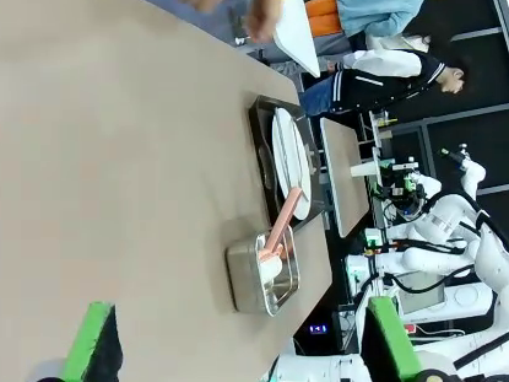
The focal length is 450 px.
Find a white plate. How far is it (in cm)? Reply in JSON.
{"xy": [294, 149], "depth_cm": 104.1}
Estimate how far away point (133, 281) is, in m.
0.453
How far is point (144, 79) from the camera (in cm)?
53.6
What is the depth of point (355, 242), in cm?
235.9
